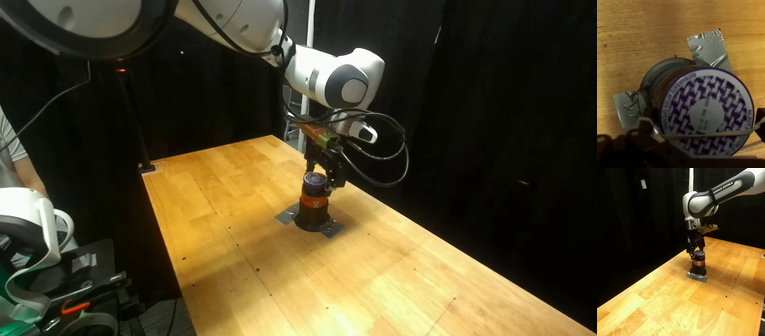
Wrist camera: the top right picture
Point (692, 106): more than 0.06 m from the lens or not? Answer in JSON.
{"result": true}
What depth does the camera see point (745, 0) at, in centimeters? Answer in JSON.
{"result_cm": 27.0}
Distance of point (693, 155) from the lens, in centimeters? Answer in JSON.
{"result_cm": 12.1}
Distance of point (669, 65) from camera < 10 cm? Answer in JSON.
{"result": false}
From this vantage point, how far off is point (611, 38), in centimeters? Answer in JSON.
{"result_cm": 24.4}
